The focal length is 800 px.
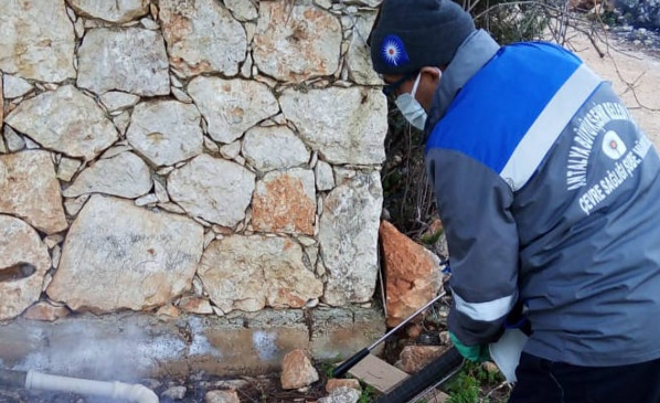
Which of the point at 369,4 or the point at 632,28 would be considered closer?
the point at 369,4

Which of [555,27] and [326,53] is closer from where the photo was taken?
[326,53]

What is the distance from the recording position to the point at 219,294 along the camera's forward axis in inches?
148

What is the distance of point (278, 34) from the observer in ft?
11.3

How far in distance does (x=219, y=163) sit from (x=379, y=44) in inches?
58.3

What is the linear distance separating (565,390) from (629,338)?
0.23 m

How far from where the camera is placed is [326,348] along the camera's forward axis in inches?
156

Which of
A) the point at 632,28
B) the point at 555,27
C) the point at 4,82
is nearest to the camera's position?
the point at 4,82

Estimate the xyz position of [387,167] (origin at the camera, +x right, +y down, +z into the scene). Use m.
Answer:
(0.33, -0.19, 4.52)

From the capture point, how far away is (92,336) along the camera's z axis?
3669mm

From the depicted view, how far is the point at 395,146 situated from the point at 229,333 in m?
1.42

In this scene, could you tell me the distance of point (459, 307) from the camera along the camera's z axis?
2.27 meters

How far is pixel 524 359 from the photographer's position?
7.46 ft

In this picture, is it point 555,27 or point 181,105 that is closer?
point 181,105

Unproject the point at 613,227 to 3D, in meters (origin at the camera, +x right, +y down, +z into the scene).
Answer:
(0.73, 0.07, 2.06)

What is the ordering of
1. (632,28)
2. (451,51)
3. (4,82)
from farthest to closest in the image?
(632,28)
(4,82)
(451,51)

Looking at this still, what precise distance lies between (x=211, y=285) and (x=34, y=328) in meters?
0.81

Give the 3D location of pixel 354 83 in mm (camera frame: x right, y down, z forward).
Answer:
(111, -529, 3581)

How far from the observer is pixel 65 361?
3679mm

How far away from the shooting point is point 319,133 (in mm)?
3615

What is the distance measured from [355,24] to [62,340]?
1949 mm

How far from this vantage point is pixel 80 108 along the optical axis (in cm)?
336

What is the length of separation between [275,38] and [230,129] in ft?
1.47
